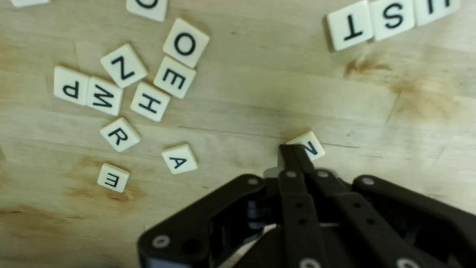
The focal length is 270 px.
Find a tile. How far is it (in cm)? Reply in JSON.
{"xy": [187, 41], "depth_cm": 14.0}
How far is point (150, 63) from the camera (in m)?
0.151
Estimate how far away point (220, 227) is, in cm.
10.0
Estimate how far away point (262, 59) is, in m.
0.147
